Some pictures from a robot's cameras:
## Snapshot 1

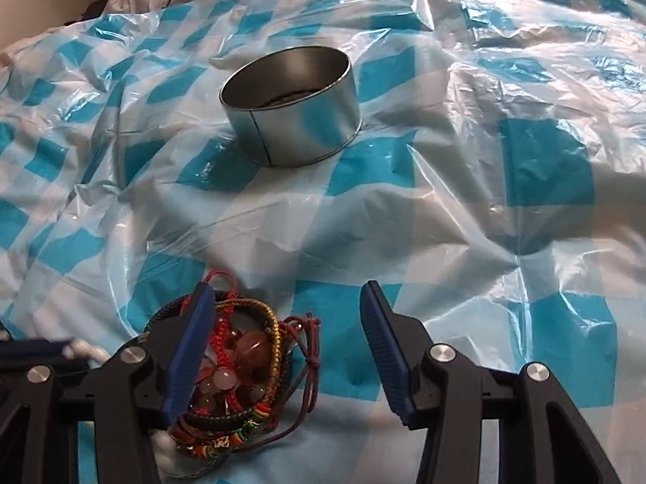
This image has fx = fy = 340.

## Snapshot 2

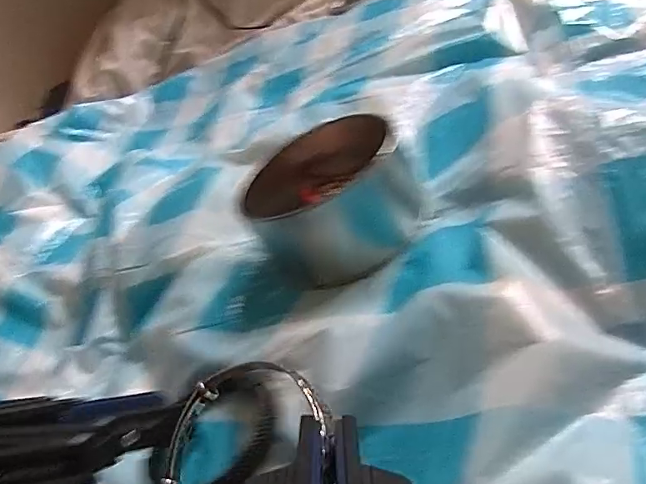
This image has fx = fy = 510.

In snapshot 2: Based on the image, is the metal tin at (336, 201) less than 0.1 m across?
yes

